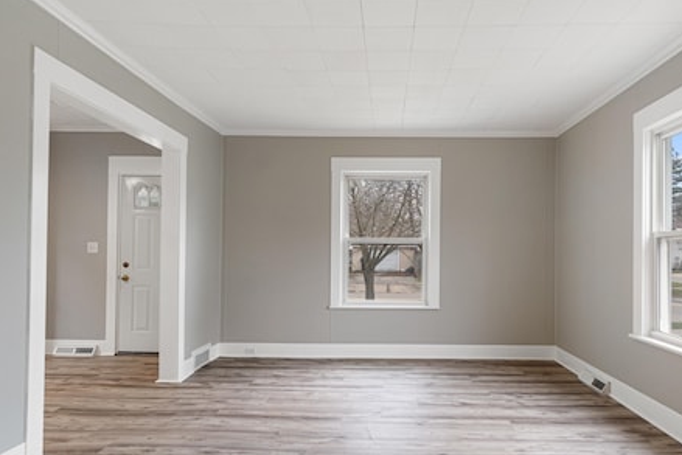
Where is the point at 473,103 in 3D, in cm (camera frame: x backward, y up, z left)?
(-407, 113, -122)

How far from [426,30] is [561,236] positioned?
2.96m

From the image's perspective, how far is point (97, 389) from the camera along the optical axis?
4.10 metres

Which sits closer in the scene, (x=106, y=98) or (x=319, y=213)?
(x=106, y=98)

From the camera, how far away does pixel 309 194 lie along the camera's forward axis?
5.22 metres

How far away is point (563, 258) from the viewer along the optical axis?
4610mm

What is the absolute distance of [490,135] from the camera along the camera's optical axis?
5.00 metres

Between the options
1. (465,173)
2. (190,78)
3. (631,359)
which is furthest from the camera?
(465,173)

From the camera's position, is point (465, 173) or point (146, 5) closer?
point (146, 5)

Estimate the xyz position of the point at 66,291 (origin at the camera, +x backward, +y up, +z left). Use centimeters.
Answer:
(-557, -75, 312)

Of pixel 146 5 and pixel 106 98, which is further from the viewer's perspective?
pixel 106 98

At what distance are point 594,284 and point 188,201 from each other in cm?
387

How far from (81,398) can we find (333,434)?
7.27ft

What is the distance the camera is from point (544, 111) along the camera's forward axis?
4.22 m

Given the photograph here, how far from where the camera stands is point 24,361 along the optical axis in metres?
2.52

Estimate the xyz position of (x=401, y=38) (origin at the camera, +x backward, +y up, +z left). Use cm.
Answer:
(-292, 120, -40)

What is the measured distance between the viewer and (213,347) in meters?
5.08

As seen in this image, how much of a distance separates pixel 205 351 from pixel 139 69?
9.10ft

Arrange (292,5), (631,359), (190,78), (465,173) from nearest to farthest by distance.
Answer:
1. (292,5)
2. (631,359)
3. (190,78)
4. (465,173)

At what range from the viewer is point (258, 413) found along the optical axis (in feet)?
11.0

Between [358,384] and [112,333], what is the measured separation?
122 inches

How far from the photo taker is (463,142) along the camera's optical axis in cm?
506

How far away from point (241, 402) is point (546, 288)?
3.41m
